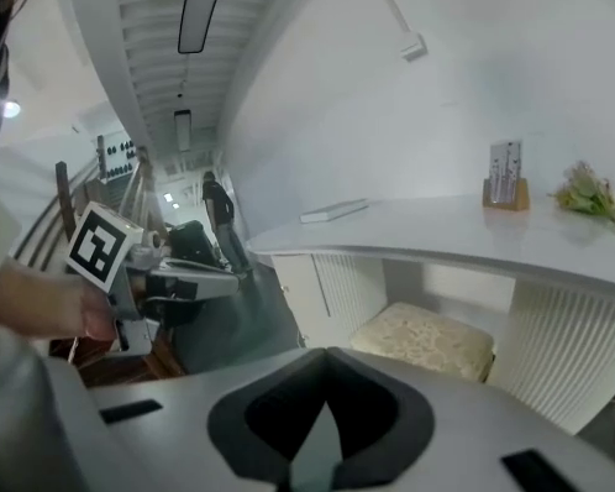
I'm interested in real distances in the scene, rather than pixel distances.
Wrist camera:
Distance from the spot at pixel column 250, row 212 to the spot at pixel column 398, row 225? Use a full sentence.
The 3D distance between the spot at pixel column 398, row 225 and the spot at pixel column 250, row 212 comes to 2.540 m.
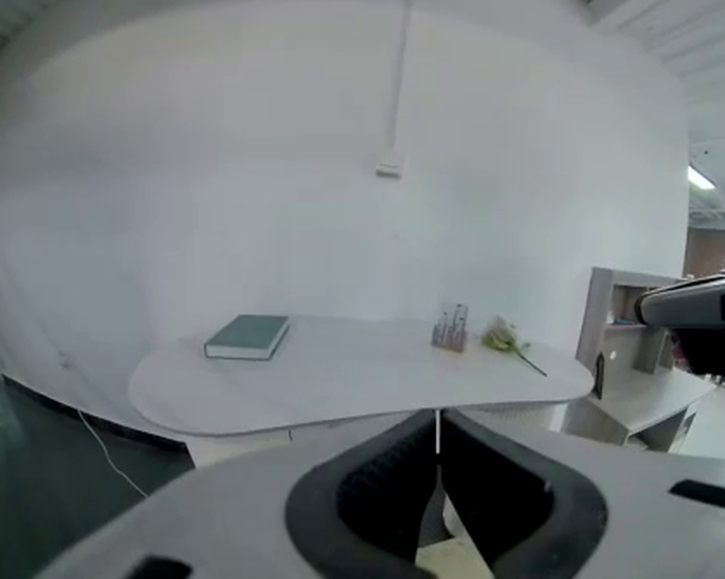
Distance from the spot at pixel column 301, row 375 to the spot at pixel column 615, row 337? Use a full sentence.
The 3D distance between the spot at pixel column 615, row 337 and the spot at pixel column 301, row 375 comes to 1.372 m.
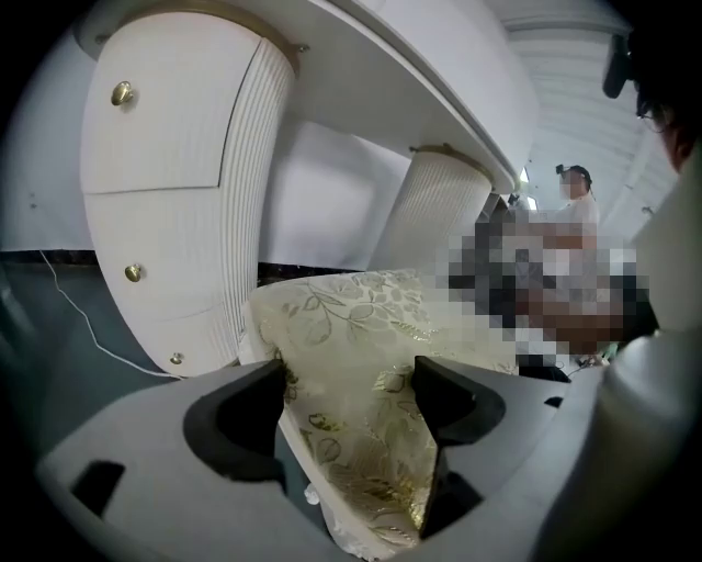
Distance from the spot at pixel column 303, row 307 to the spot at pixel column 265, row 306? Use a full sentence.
The 3D distance between the spot at pixel column 265, row 306 and the spot at pixel column 303, row 307 comes to 0.030 m.
